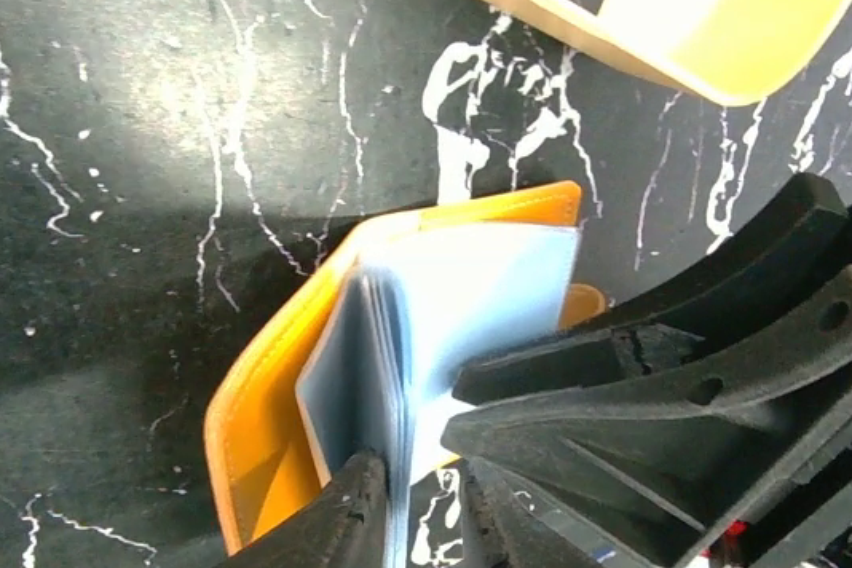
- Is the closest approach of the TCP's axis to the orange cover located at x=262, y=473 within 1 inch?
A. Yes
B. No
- B. No
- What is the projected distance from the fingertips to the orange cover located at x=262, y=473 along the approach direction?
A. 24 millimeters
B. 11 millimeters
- B. 11 millimeters
